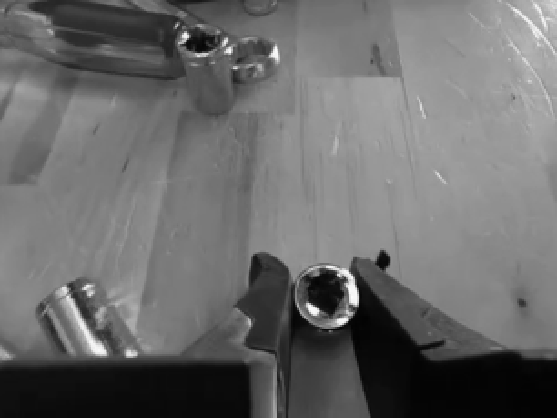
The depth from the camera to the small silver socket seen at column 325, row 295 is 9.3 centimeters.
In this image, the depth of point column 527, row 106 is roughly 14.0 centimeters.
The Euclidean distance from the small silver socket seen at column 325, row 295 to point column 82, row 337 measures 5.9 centimeters.
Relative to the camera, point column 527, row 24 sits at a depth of 16.1 centimeters.
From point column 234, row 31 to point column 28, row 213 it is 10.7 centimeters.
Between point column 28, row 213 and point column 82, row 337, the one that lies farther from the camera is point column 28, row 213.
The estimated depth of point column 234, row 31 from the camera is 16.1 centimeters.
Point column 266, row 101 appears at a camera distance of 14.2 centimeters.
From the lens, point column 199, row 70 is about 12.7 centimeters away.
